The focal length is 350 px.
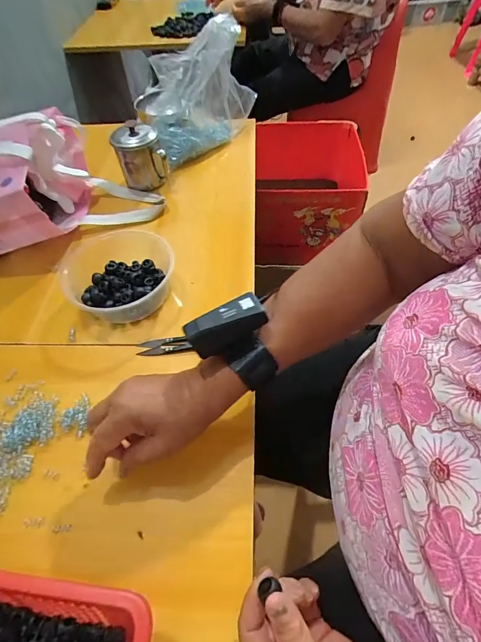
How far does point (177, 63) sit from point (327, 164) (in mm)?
720

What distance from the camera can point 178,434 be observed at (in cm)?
30.5

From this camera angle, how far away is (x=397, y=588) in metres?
0.254

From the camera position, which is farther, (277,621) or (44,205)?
(44,205)

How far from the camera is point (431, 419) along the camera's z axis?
0.212 m

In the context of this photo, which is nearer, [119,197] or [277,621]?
[277,621]

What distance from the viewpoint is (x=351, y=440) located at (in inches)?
12.41

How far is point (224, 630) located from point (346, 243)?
34.2 cm

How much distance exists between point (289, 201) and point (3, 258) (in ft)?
2.064

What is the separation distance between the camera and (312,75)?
1.236 metres

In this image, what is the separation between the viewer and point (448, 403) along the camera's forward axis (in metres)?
0.199

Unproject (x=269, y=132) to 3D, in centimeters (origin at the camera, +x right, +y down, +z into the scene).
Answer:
(9.0, -57.5, 108.5)

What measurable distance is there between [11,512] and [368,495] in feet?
1.093

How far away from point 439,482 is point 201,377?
19.3 cm

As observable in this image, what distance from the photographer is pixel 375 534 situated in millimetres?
268

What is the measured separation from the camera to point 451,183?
0.751 feet

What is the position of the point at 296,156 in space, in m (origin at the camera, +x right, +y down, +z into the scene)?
(0.180, -0.530, 1.142)

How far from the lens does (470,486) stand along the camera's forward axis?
193 millimetres

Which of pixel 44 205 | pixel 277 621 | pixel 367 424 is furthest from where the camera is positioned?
pixel 44 205

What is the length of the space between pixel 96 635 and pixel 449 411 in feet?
0.988

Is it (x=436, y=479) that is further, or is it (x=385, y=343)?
(x=385, y=343)

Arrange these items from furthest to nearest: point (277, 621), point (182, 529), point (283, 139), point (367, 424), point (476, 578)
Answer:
point (283, 139) > point (182, 529) > point (367, 424) > point (277, 621) > point (476, 578)

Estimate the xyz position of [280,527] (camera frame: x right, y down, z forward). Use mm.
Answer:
(83, 424, 728)
